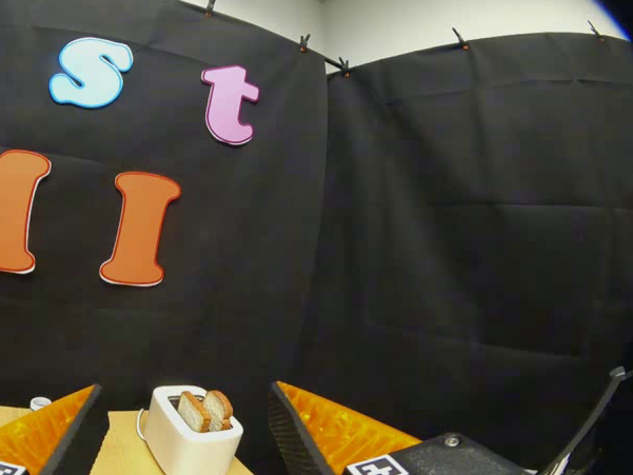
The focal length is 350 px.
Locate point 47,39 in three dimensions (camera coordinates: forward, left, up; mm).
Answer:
(475, 569, 566)

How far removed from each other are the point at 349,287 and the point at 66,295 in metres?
0.73

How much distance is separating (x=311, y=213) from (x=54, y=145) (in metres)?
0.76

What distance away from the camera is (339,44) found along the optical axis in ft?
5.83

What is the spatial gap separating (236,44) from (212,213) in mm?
620

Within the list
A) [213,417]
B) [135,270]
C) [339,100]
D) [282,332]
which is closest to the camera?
[213,417]

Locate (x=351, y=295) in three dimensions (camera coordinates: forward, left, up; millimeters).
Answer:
(939, -105, -180)

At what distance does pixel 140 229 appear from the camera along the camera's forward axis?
68.5 cm

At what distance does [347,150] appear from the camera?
3.536 feet

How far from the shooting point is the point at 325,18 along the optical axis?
1.88 m

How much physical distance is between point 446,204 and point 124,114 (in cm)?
83.7

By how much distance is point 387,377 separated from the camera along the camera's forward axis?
0.80 metres

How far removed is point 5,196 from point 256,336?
78.2 cm

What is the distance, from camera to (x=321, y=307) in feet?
3.23

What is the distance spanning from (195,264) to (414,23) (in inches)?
69.35

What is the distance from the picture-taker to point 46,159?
523 mm

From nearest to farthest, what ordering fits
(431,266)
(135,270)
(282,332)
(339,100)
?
(135,270) < (431,266) < (282,332) < (339,100)

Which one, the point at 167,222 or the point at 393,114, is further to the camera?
the point at 393,114

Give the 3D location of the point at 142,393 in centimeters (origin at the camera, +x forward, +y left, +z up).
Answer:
(70.2, 41.2, -47.2)

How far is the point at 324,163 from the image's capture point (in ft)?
3.65

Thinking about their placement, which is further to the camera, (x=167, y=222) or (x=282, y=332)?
(x=282, y=332)

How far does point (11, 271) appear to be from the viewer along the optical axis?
18.97 inches

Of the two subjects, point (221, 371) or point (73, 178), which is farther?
point (221, 371)
